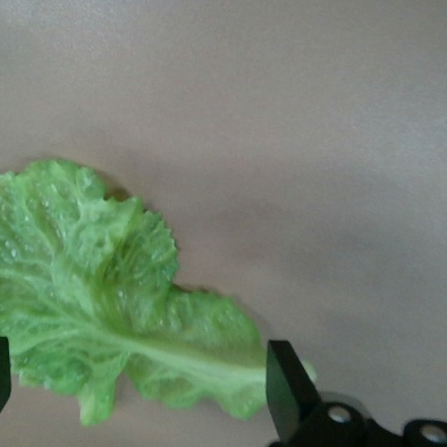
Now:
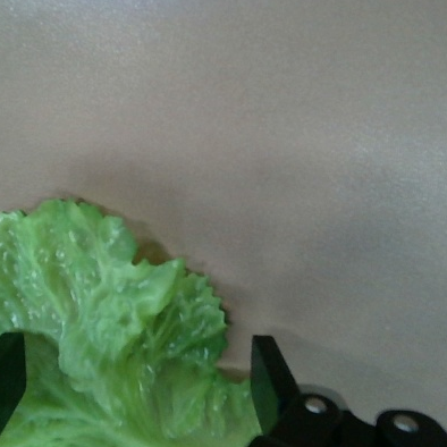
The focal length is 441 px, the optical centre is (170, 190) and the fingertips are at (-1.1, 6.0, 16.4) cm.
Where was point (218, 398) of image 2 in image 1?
[175, 304]
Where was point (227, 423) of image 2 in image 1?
[183, 323]
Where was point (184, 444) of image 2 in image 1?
[151, 337]
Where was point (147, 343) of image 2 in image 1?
[118, 265]
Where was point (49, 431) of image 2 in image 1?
[48, 333]
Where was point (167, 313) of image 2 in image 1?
[131, 243]
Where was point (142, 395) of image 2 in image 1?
[116, 303]
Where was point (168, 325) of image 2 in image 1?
[133, 252]
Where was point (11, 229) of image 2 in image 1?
[6, 187]
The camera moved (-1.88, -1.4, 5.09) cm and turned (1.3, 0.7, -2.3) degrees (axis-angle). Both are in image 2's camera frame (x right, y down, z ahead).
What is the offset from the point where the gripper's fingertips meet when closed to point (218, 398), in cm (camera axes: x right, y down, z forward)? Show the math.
Match in image 1: (175, 304)
Lens distortion: small
Without the rotation = (175, 304) rotated by (-1.3, -0.7, 2.3) degrees = (165, 315)
Shift in y = 315 - 398 = -83 px
Pixels from centre = 315 - 190 = 125 px
Depth = (focal length × move down - pixels from centre × move ahead) / shift = (441 × (-1.4) - 125 × 5.09) / (-83) = (-617.4 - 636.25) / (-83) = -1253.65 / (-83) = 15.1 cm
Right of the camera = (x - centre x) × depth / focal length = (218 - 170) × 15.1 / 441 = 1.6 cm
Down from the camera = (y - centre y) × depth / focal length = (398 - 190) × 15.1 / 441 = 7.1 cm
From the fingertips = (right, down, depth) - fingertips = (1.6, 7.1, 15.1) - (-1.1, 6.0, 16.4) = (2.7, 1.1, -1.3) cm
Would the fingertips close on that exact spot? maybe
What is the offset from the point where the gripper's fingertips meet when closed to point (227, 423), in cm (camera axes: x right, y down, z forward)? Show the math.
Match in image 1: (183, 323)
Lens distortion: small
Without the rotation = (183, 323) rotated by (-1.3, -0.7, 2.3) degrees = (172, 334)
Shift in y = 334 - 423 = -89 px
Pixels from centre = 334 - 190 = 144 px
Depth = (focal length × move down - pixels from centre × move ahead) / shift = (441 × (-1.4) - 144 × 5.09) / (-89) = (-617.4 - 732.96) / (-89) = -1350.36 / (-89) = 15.2 cm
Right of the camera = (x - centre x) × depth / focal length = (227 - 170) × 15.2 / 441 = 2.0 cm
Down from the camera = (y - centre y) × depth / focal length = (423 - 190) × 15.2 / 441 = 8.0 cm
From the fingertips = (right, down, depth) - fingertips = (2.0, 8.0, 15.2) - (-1.1, 6.0, 16.4) = (3.1, 2.0, -1.2) cm
Would the fingertips close on that exact spot? no
